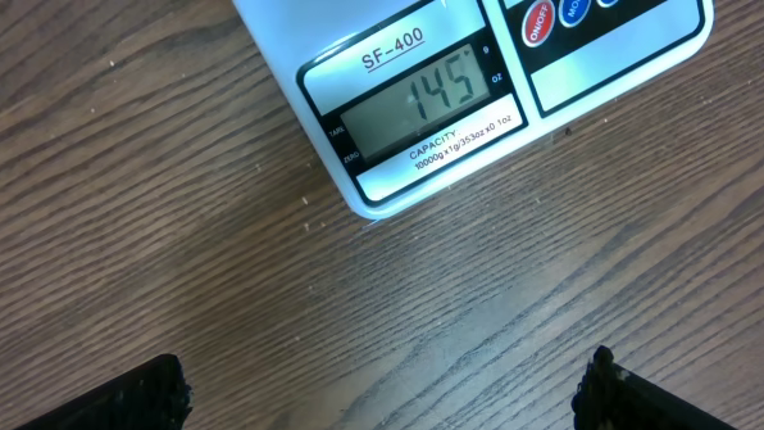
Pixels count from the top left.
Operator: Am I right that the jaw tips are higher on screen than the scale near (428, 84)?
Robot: No.
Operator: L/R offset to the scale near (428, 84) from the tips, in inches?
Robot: 0.5in right.
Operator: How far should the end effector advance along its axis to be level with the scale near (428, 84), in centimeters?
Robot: That'd be 8.4cm.
